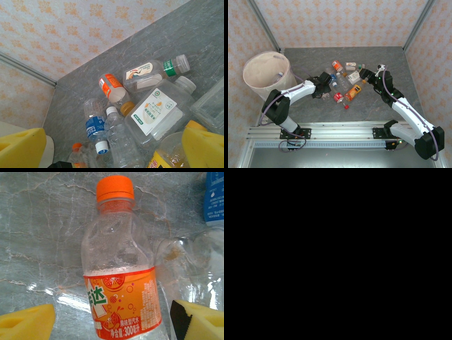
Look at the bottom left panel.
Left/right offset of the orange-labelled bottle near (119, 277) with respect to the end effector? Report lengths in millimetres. right 4 mm
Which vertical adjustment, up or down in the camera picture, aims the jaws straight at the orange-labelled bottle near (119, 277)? up
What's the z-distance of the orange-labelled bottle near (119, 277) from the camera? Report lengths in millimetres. about 86 mm
